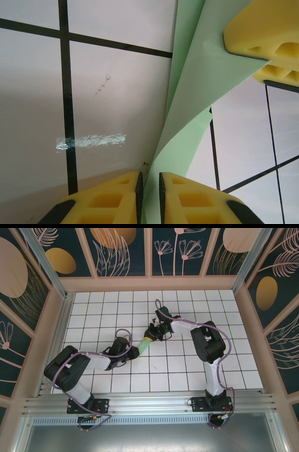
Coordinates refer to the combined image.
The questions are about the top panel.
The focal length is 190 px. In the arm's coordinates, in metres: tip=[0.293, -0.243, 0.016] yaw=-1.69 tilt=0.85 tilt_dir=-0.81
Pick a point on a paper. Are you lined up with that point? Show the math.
Paper: pixel (206, 84)
Going straight down, the gripper lands at: (147, 179)
Gap right in the picture: about 0.019 m
Gap up in the picture: about 0.049 m
Picture right, in the arm's axes = (cos(yaw), sin(yaw)) = (cos(-1.69), sin(-1.69)) = (-0.119, -0.993)
Picture up, in the arm's axes = (-sin(yaw), cos(yaw)) = (0.993, -0.119)
Move = gap right * picture right + gap up * picture up = 0.019 * (-0.119, -0.993) + 0.049 * (0.993, -0.119) = (0.046, -0.025) m
Goal = tip + move = (0.293, -0.243) + (0.046, -0.025) = (0.339, -0.268) m
Distance to move = sqrt(0.046^2 + (-0.025)^2) = 0.052 m
Lined up (within 0.02 m)? 0.052 >= 0.02, so no
